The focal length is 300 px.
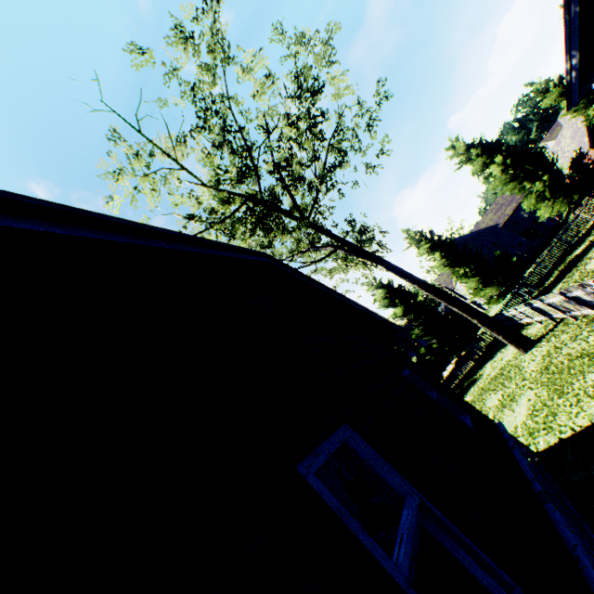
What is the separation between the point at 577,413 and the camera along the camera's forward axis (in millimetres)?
7082

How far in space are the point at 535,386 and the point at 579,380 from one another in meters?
2.52

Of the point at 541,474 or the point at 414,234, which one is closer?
the point at 541,474

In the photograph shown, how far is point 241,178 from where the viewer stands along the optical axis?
1582cm

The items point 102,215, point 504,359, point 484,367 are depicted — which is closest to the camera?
point 102,215

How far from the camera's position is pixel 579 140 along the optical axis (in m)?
38.4

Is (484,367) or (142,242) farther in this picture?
(484,367)

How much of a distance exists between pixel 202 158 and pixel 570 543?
60.5 feet

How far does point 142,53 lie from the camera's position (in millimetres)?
12734

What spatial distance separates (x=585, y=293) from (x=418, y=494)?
9.81m

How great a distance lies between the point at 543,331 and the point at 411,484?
52.1 ft

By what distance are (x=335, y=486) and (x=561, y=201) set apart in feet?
102

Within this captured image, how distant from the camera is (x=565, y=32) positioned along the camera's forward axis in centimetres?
611

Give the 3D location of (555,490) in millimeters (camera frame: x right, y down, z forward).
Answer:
(4848, 3629, 5570)

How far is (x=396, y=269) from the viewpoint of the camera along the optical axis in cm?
1705

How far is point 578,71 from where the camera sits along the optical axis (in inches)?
266

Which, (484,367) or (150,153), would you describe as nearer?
(150,153)

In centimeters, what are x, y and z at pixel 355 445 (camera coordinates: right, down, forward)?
(52, 130, 260)

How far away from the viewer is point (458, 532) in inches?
88.9

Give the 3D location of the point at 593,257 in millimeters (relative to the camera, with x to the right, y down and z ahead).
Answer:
(15507, -2063, 15531)

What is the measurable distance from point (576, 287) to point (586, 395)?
3176 mm

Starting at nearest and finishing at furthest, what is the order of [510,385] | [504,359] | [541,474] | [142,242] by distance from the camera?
[142,242] < [541,474] < [510,385] < [504,359]

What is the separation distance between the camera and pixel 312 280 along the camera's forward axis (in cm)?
675
